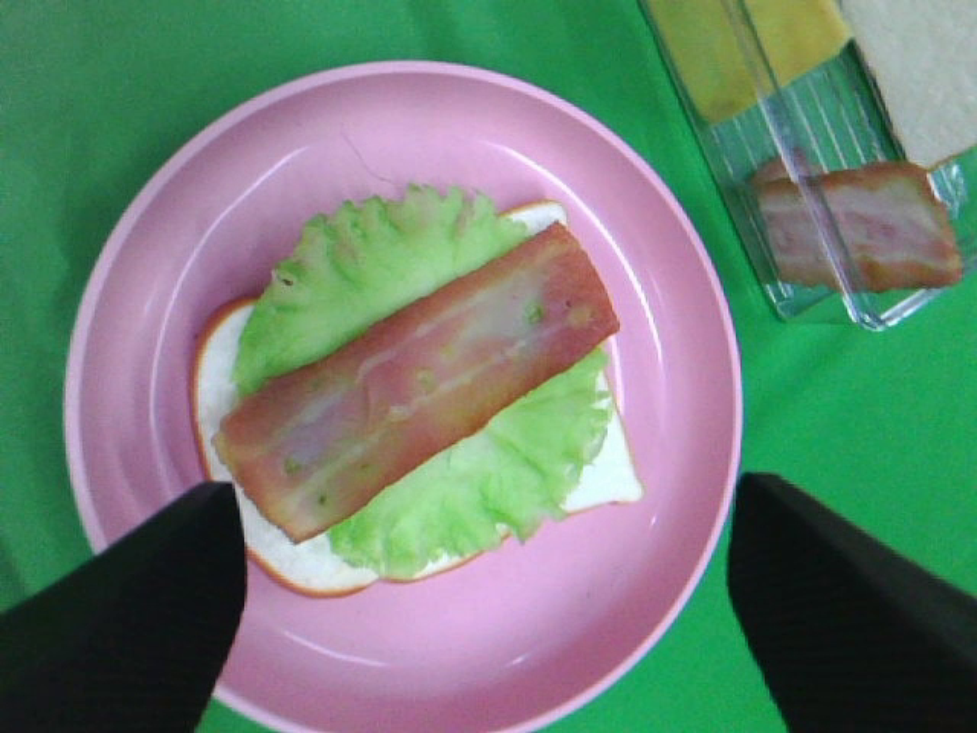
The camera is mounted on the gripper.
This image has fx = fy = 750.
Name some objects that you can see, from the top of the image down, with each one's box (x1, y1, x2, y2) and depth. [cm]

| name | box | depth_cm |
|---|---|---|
| clear plastic container | [641, 0, 977, 330] | 32.9 |
| white bread slice | [841, 0, 977, 170] | 31.2 |
| yellow cheese slice | [646, 0, 850, 122] | 24.1 |
| pink plate | [66, 61, 742, 733] | 25.3 |
| bacon slice | [753, 162, 963, 292] | 23.9 |
| green lettuce leaf | [234, 186, 612, 579] | 22.2 |
| white bread slice | [192, 200, 643, 596] | 21.9 |
| bacon slice | [215, 223, 618, 542] | 21.4 |

